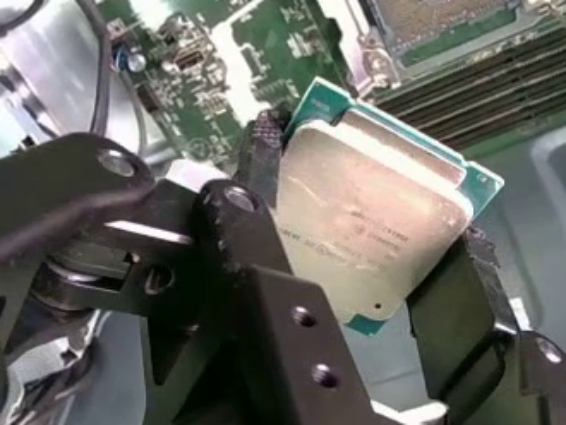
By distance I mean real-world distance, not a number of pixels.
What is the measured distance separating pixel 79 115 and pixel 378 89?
148mm

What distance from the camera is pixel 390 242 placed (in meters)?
0.152

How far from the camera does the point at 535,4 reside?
286 millimetres

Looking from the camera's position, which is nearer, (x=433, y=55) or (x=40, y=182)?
(x=40, y=182)

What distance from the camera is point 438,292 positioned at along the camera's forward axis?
151 mm

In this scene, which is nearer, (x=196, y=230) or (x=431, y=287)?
(x=196, y=230)

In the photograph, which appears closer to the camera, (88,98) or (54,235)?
(54,235)

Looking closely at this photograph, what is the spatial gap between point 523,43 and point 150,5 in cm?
16.4

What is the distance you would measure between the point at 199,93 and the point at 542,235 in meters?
0.165

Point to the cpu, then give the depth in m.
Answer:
[367,223], 0.152 m

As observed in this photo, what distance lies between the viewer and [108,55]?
0.952ft

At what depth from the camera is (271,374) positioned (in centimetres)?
7.8

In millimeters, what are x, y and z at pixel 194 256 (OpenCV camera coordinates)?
(-15, 7, 116)

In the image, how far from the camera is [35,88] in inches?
13.34

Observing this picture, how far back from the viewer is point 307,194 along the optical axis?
0.153 metres

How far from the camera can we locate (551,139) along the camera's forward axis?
31.8 cm

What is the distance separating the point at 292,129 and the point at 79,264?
0.063 meters

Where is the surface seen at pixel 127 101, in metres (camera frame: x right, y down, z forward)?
(-0.076, -0.054, 0.339)
